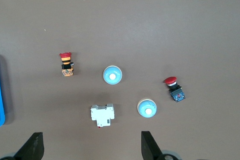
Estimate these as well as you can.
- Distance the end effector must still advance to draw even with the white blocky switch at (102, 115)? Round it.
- 15 in
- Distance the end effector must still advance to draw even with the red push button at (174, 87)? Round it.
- 15 in
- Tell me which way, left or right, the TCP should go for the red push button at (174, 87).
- right
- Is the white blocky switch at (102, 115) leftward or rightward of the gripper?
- right
